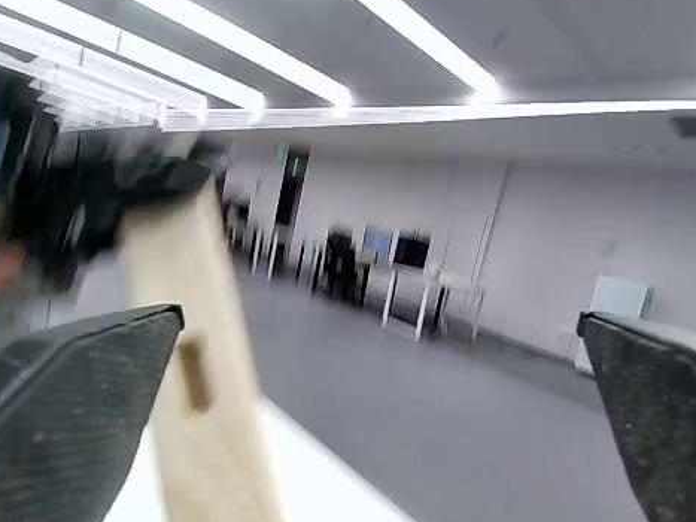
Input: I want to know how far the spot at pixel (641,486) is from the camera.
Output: 7.1 cm.
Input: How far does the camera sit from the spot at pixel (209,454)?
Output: 18.7 cm.
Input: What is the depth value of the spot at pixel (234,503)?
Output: 18.1 cm.
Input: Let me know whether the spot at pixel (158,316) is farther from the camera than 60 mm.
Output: Yes.
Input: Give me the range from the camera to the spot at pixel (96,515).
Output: 6.9 cm.
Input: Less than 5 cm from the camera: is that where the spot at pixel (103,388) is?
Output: No.
